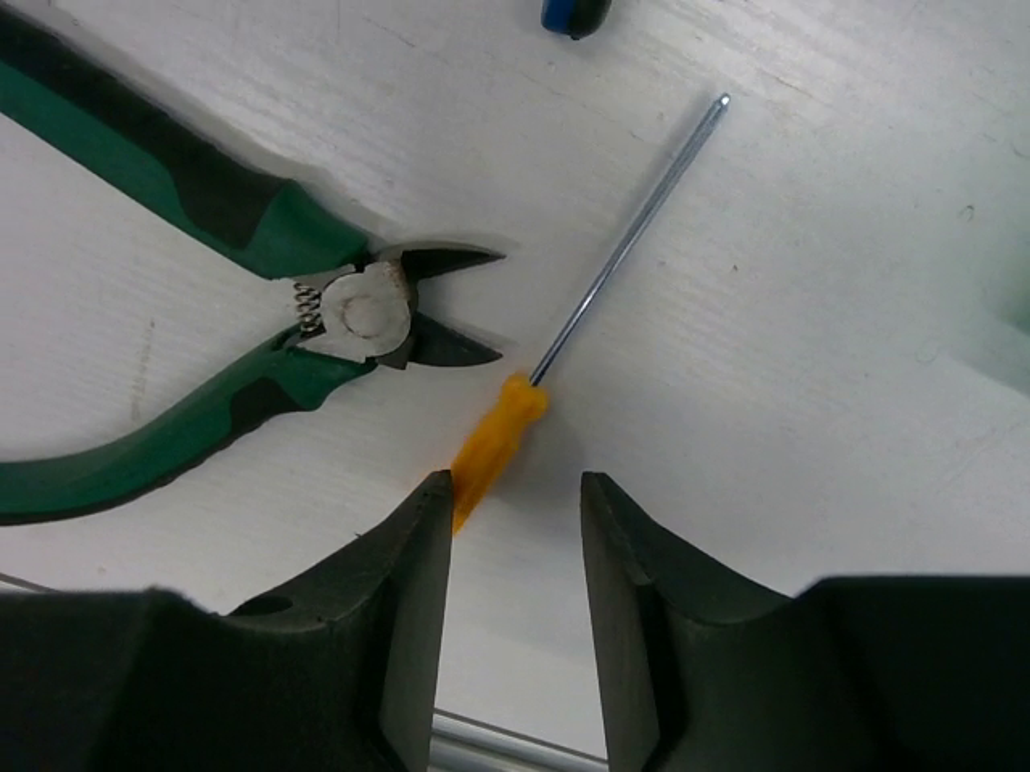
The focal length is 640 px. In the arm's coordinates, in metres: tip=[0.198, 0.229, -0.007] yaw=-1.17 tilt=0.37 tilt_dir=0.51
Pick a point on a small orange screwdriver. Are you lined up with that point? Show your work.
Small orange screwdriver: at (491, 446)
Where the gripper would land: (515, 468)
Error right in the picture ≈ -0.006 m
Error up in the picture ≈ 0.009 m
Picture right, in the arm's axes = (cos(yaw), sin(yaw)) = (cos(-1.17), sin(-1.17)) = (0.390, -0.921)
Picture up, in the arm's axes = (-sin(yaw), cos(yaw)) = (0.921, 0.390)
Move = error right × picture right + error up × picture up = -0.006 × (0.390, -0.921) + 0.009 × (0.921, 0.390) = (0.006, 0.009) m
New position = tip + move = (0.198, 0.229) + (0.006, 0.009) = (0.204, 0.238) m
Distance to move = √(0.006² + 0.009²) = 0.011 m
Lined up (within 0.02 m)? 0.011 < 0.02, so yes
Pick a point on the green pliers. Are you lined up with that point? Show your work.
Green pliers: at (359, 320)
Where the gripper would land: (515, 468)
Error right in the picture ≈ -0.031 m
Error up in the picture ≈ 0.043 m
Picture right, in the arm's axes = (cos(yaw), sin(yaw)) = (cos(-1.17), sin(-1.17)) = (0.390, -0.921)
Picture up, in the arm's axes = (-sin(yaw), cos(yaw)) = (0.921, 0.390)
Move = error right × picture right + error up × picture up = -0.031 × (0.390, -0.921) + 0.043 × (0.921, 0.390) = (0.028, 0.045) m
New position = tip + move = (0.198, 0.229) + (0.028, 0.045) = (0.226, 0.274) m
Distance to move = √(0.028² + 0.045²) = 0.053 m
Lined up (within 0.02 m)? 0.053 ≥ 0.02, so no
